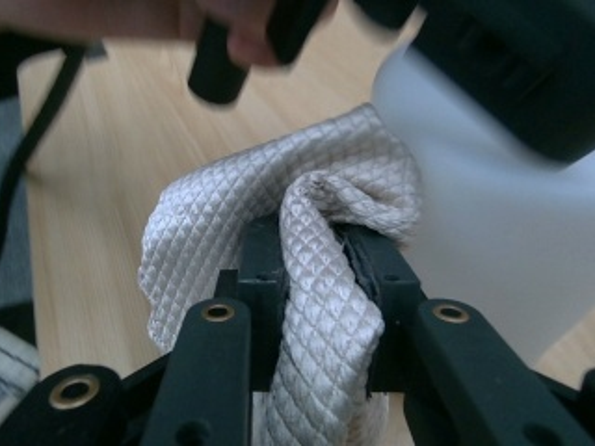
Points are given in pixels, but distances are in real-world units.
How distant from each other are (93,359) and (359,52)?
0.32 m

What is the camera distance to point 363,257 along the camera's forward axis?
8.5 cm

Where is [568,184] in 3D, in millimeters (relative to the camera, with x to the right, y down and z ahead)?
(56, -8, 87)

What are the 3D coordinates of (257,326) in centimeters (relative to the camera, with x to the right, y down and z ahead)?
(-0.7, 1.9, 7.4)

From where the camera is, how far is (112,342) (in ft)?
0.61

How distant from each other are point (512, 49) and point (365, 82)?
0.28 meters

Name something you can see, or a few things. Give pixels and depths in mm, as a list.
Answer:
- cloth (309,253): 80 mm

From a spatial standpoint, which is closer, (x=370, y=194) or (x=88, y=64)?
(x=370, y=194)

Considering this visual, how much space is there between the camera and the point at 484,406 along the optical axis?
2.00 inches

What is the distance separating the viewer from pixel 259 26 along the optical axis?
0.417 ft

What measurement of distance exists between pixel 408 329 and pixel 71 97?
1.155 ft

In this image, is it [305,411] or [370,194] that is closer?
[305,411]

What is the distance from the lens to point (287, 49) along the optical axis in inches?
4.22

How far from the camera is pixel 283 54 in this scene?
109 mm

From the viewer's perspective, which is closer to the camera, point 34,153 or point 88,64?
point 34,153

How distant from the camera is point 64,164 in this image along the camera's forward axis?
0.27 m

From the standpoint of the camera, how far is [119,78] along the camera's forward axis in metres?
0.35

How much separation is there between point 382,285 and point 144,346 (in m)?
0.15
